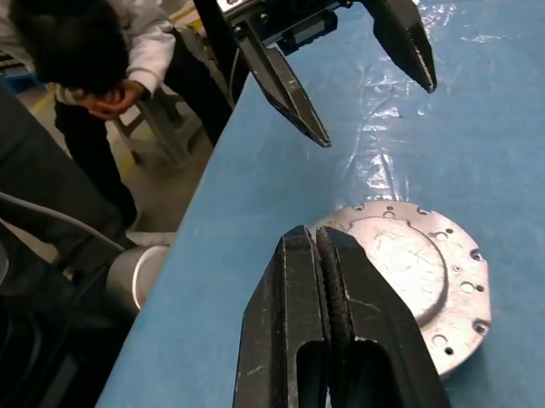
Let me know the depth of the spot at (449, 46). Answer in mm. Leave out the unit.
347
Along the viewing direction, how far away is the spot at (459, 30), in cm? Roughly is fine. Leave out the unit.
36
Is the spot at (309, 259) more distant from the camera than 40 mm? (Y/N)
Y
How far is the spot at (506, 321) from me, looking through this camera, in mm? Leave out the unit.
180
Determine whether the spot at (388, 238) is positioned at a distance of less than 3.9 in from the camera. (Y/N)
N
